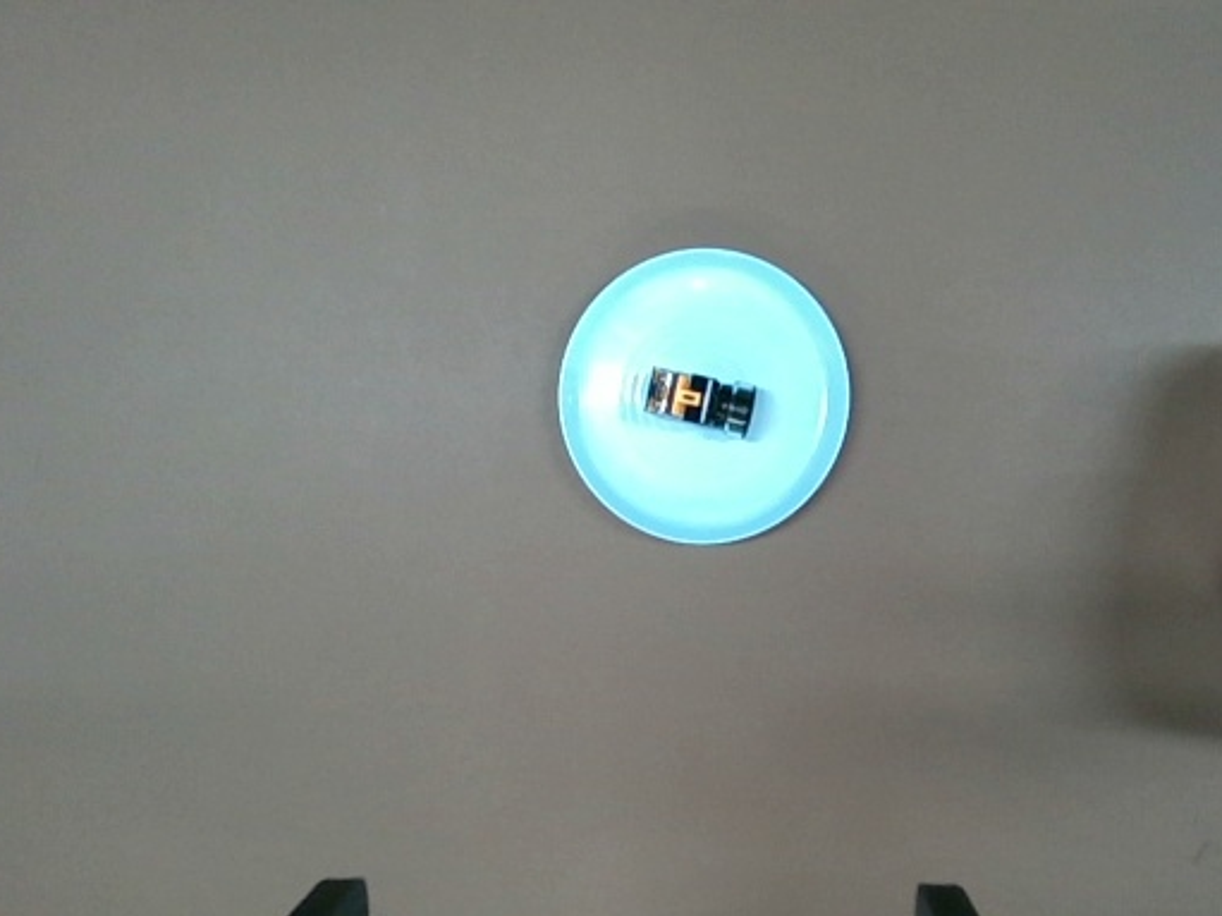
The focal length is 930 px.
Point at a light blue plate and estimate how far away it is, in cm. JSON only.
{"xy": [723, 316], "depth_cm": 59.5}
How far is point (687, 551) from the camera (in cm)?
62.1
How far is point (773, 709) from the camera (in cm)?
63.2
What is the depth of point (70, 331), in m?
0.62
